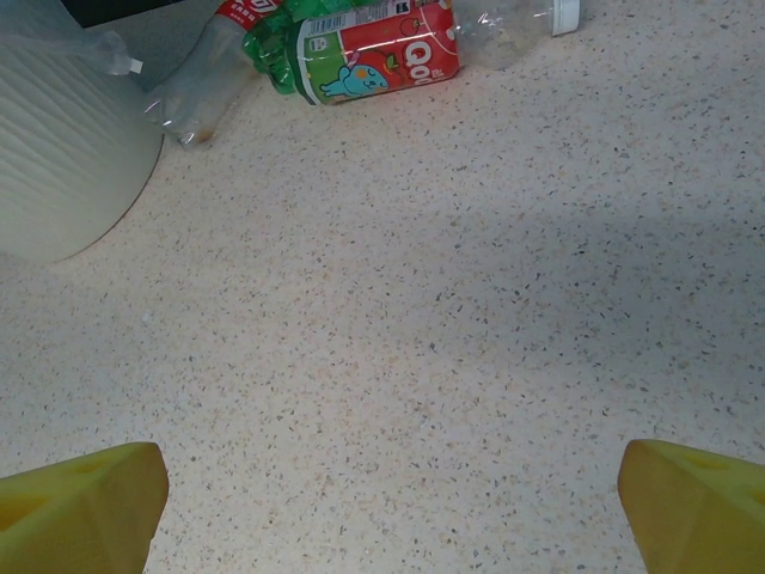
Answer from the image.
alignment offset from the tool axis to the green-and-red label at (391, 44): Right by 0 cm; up by 8 cm.
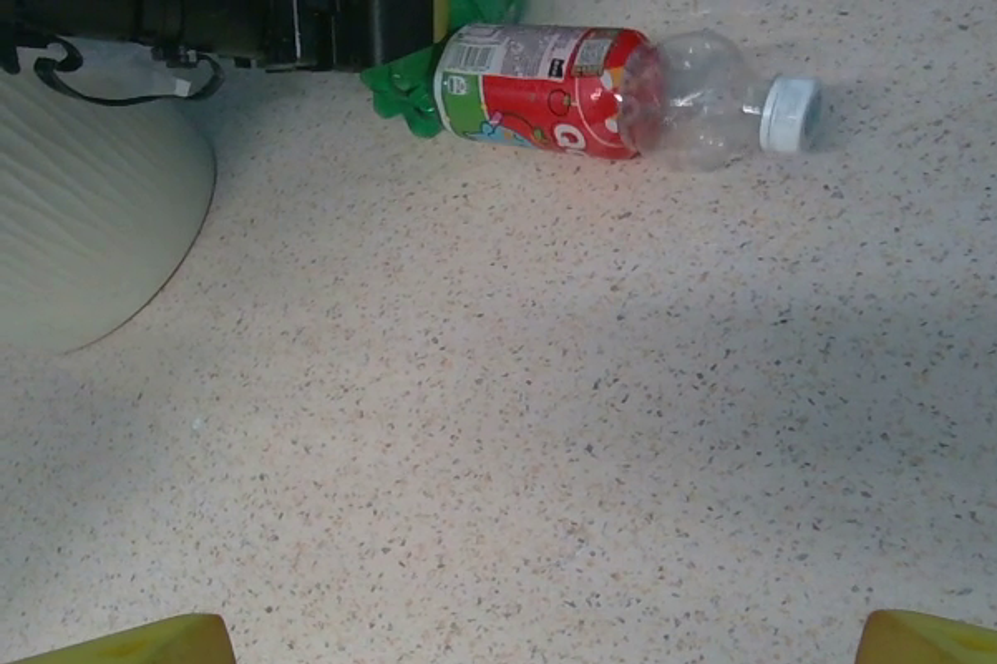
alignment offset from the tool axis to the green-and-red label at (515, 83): Left by 1 cm; up by 7 cm.
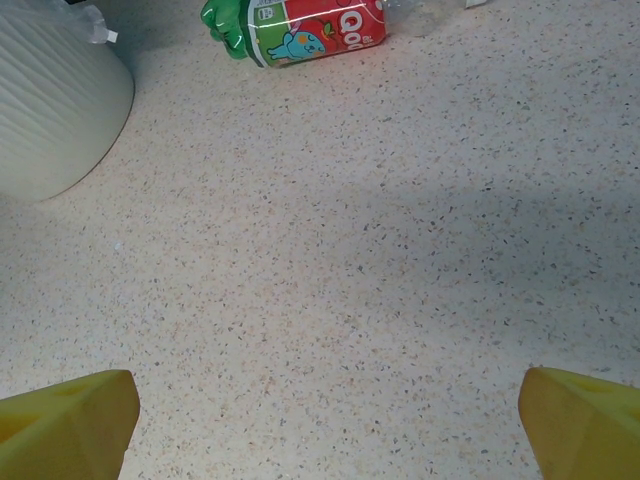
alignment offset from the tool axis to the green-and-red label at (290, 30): Left by 3 cm; up by 9 cm.
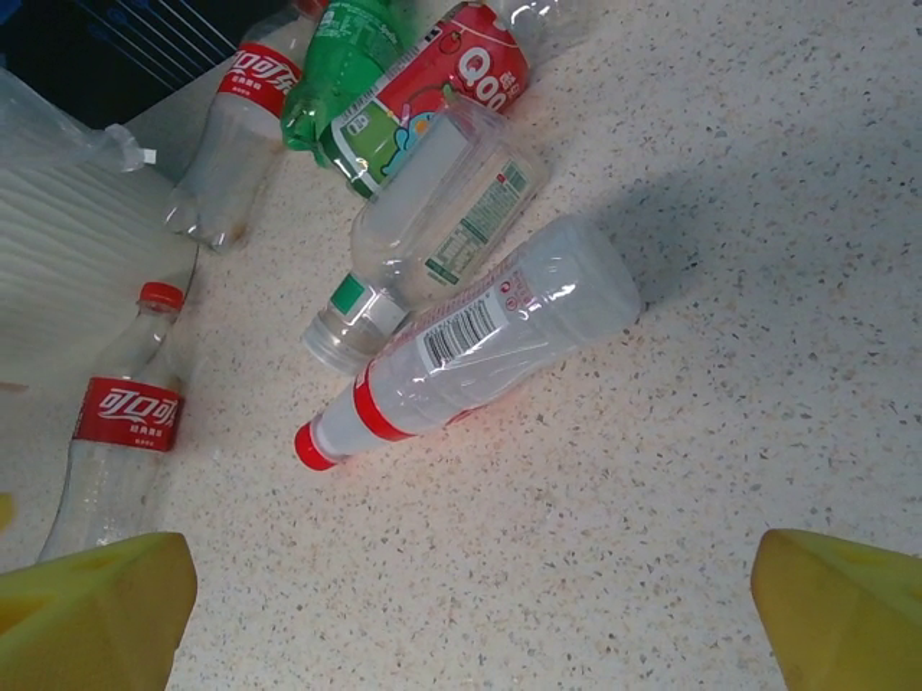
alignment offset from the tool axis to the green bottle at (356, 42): Left by 8 cm; up by 9 cm.
